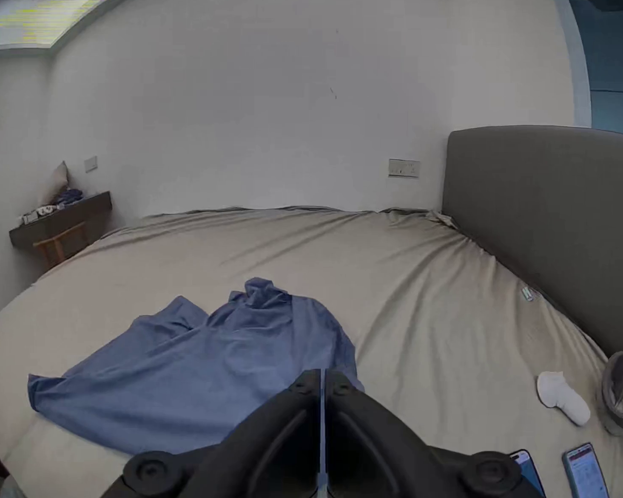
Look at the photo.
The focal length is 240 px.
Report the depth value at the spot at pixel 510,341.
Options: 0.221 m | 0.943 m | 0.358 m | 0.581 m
0.358 m

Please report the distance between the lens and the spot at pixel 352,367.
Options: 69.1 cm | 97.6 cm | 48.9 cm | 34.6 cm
34.6 cm

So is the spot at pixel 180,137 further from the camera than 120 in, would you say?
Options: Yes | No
No

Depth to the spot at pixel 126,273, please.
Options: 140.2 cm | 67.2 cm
67.2 cm

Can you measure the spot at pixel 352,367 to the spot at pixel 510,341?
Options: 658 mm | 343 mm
343 mm

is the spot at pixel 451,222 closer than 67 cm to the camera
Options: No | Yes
No

